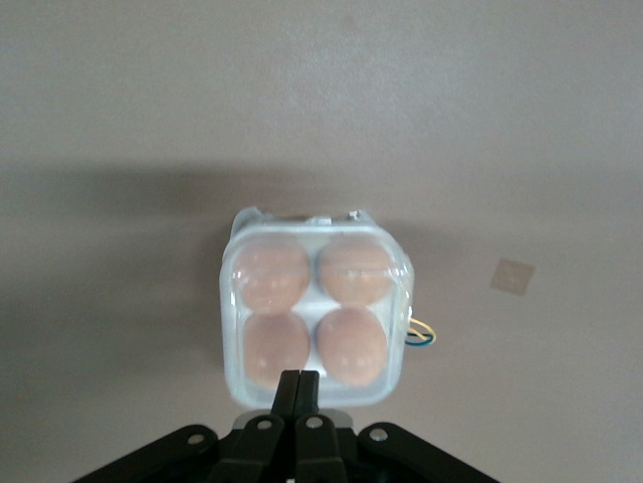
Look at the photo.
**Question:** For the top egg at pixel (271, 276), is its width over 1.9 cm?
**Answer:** yes

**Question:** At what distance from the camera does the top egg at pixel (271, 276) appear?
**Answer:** 199 mm

